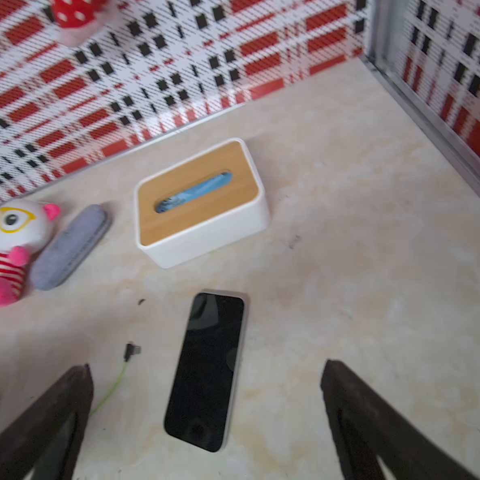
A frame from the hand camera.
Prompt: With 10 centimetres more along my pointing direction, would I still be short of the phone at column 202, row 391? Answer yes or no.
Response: Yes.

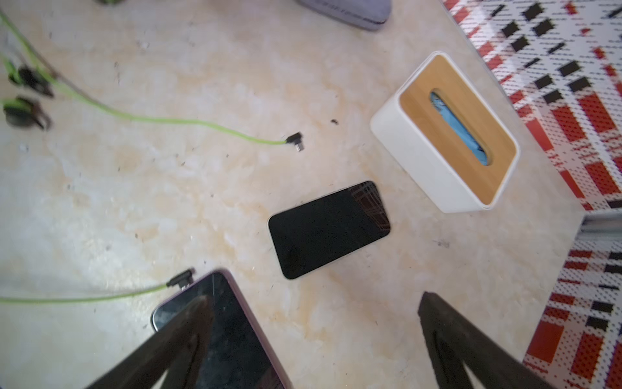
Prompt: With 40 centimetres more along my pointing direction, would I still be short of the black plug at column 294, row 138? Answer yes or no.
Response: No.

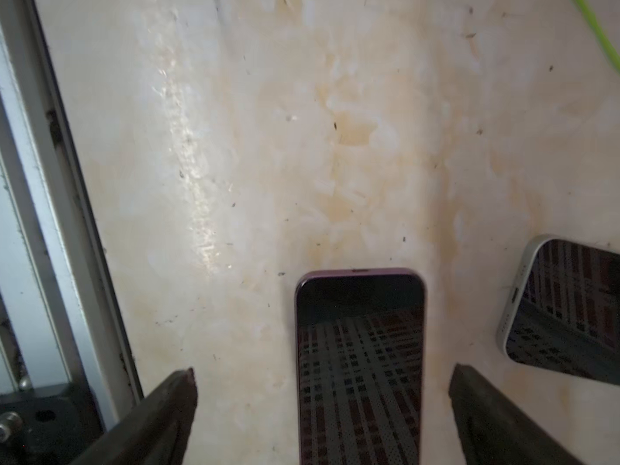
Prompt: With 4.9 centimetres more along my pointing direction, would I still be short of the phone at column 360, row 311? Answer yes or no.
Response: Yes.

